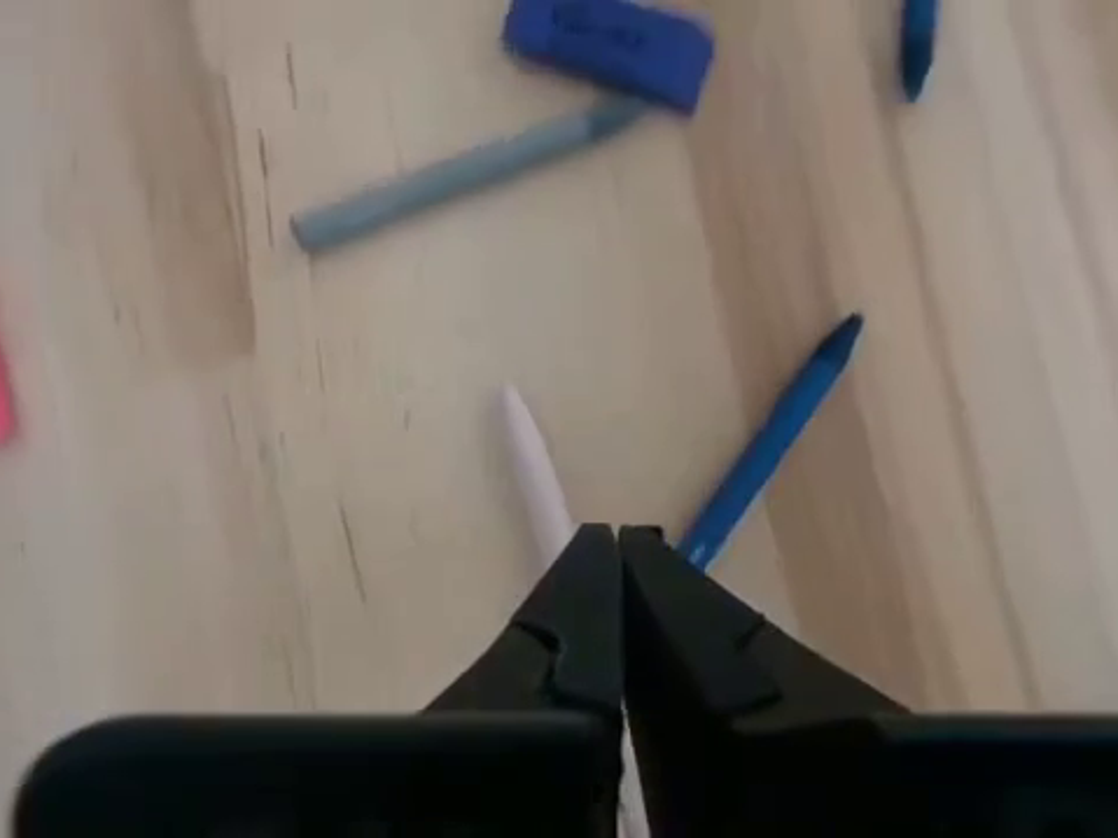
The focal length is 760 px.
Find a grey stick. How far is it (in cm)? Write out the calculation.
Position in the image: (330, 225)
Edges: (297, 237), (645, 108)
Apparent size = √((645 − 297)² + (237 − 108)²) = 371 px
Physical size ≈ 8.9 cm
Depth = focal length × physical size / apparent size = 760 × 8.9 / 371 = 18.2 cm
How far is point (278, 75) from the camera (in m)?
0.186
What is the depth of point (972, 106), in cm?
18.6
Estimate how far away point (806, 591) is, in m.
0.177
